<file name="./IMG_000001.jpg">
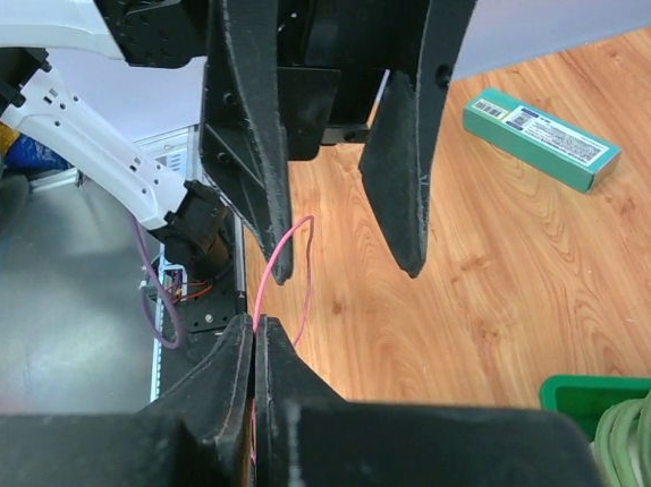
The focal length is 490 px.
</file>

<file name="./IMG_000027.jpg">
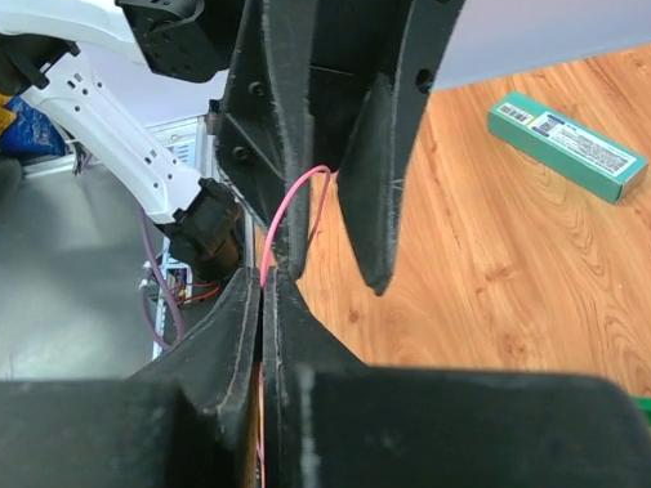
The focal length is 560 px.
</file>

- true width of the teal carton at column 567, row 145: 0.061 metres
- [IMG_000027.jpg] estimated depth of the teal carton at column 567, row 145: 0.654 metres
